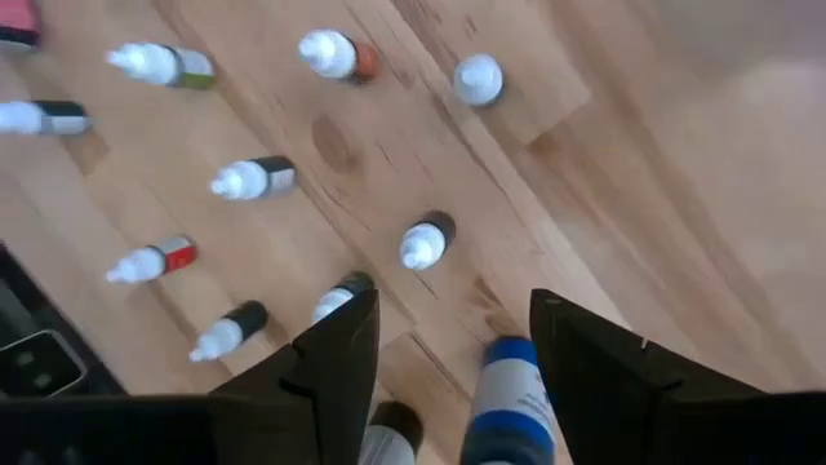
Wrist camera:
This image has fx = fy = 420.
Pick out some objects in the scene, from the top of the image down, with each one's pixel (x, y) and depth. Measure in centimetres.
1. small white dropper bottle: [149, 62], 18.4 cm
2. small white dropper bottle: [478, 79], 14.2 cm
3. black and white bottle: [31, 118], 22.0 cm
4. black and white bottle: [247, 180], 18.8 cm
5. black and white bottle: [422, 246], 16.9 cm
6. small white dropper bottle: [149, 262], 22.4 cm
7. black and white bottle: [234, 328], 22.5 cm
8. black electronic device: [41, 363], 27.7 cm
9. blue and white bottle: [513, 413], 15.5 cm
10. black and white bottle: [394, 435], 21.7 cm

